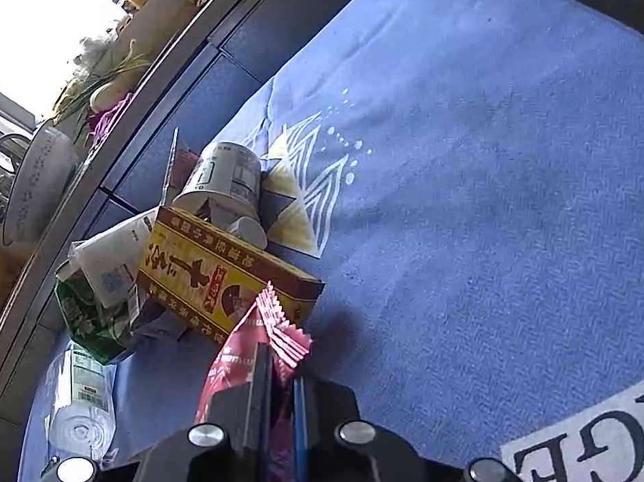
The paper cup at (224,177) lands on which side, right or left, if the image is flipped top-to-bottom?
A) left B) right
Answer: A)
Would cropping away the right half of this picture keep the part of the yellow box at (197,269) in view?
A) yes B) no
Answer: A)
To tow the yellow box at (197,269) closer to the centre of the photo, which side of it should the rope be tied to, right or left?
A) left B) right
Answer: B)
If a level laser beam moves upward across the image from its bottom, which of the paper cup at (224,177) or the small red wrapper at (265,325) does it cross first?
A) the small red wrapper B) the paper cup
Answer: A)
